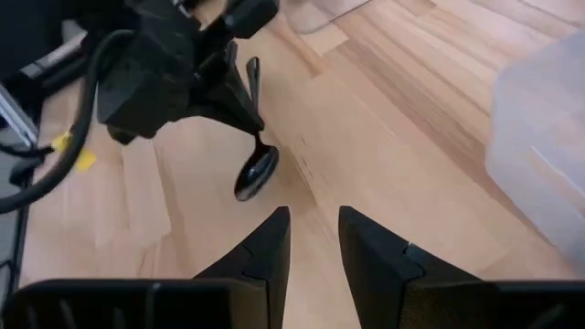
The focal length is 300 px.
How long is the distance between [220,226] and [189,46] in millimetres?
160

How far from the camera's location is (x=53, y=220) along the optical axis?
36.7cm

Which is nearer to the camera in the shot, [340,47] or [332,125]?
[332,125]

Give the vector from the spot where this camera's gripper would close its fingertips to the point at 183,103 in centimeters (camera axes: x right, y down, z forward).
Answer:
(-7.8, -5.8, 7.8)

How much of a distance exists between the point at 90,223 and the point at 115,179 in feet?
0.19

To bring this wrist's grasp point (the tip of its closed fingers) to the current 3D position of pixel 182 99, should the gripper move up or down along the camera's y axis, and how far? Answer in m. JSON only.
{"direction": "up", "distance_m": 0.060}

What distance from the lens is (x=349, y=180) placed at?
26.2cm

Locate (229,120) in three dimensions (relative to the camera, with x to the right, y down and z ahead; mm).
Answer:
(-54, -41, 266)

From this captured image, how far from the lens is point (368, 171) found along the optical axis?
0.26m

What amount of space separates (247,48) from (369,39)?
6.67 inches

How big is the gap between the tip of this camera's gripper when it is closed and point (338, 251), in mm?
137

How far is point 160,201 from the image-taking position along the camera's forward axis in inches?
12.76

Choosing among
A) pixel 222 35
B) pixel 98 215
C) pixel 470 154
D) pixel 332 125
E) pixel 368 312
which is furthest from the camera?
pixel 98 215

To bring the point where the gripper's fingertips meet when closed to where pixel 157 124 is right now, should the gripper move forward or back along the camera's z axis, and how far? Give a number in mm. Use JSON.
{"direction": "forward", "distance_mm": 81}

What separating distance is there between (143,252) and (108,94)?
0.18m

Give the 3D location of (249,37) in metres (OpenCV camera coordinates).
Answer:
(-0.028, -0.087, 0.199)

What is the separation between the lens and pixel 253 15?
0.19 metres

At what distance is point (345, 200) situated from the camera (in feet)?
0.83

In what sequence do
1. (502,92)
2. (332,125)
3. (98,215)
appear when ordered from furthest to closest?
(98,215) > (332,125) > (502,92)

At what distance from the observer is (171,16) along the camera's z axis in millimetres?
210

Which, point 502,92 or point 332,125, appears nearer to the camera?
point 502,92

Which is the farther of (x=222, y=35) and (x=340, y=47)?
(x=340, y=47)

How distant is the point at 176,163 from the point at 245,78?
0.14m

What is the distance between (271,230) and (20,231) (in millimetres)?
456

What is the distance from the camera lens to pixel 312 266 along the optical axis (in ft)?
0.77

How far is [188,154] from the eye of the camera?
0.35 m

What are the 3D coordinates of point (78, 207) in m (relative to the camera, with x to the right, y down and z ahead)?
(-0.263, 0.052, 0.364)
